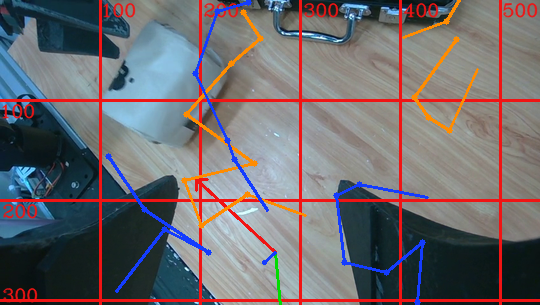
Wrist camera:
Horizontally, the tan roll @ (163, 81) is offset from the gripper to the left.
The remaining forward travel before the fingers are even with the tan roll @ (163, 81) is sixteen centimetres.
